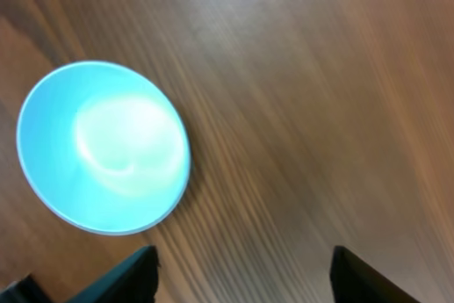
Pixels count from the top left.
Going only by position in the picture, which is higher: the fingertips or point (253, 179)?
Point (253, 179)

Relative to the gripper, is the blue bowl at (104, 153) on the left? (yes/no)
Yes

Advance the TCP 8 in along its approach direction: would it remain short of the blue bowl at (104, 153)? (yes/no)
No

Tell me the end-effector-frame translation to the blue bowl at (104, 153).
4.8 in left; 1.2 in down; 5.9 in forward

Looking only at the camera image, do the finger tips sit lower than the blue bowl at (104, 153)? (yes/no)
Yes

